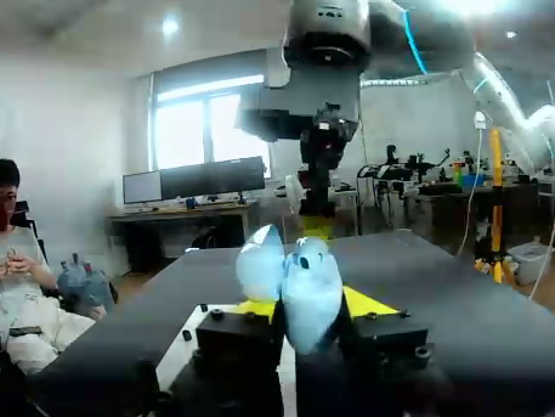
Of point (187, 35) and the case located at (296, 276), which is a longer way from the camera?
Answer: Point (187, 35).
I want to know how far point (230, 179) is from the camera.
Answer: 2524 millimeters.
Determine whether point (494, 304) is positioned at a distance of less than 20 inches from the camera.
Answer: Yep.
